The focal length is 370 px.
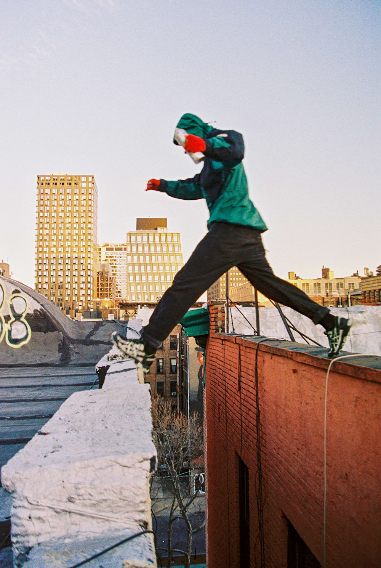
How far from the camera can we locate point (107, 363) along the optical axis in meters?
4.18

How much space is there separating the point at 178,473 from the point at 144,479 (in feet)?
72.9

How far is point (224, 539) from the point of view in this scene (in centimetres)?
560

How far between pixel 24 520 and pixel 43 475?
0.16 meters

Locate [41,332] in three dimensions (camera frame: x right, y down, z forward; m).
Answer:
(-2.39, 0.78, 5.90)

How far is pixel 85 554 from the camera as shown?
1243mm

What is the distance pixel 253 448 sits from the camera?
4.20 meters

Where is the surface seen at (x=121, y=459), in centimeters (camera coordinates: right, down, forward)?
(-26, 66, 138)

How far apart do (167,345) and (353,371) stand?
130 feet

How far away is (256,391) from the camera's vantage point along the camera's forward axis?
160 inches

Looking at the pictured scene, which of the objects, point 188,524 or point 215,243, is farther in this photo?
point 188,524

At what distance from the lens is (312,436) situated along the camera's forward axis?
2709 mm

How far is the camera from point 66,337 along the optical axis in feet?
19.9

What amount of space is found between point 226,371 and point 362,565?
12.4ft

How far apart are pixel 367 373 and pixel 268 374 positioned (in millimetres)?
1752

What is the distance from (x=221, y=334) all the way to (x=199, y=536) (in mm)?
15331

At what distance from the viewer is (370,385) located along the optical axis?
2.04 m

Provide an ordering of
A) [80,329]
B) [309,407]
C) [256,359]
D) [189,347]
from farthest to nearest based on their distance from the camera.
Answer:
[189,347]
[80,329]
[256,359]
[309,407]

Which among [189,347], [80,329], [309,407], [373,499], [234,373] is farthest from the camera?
[189,347]

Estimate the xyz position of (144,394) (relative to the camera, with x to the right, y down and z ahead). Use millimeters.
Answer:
(-299, 718, 2396)

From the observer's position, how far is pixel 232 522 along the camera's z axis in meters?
5.13

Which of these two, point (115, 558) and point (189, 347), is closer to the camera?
point (115, 558)

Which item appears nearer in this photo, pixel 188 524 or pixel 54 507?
pixel 54 507
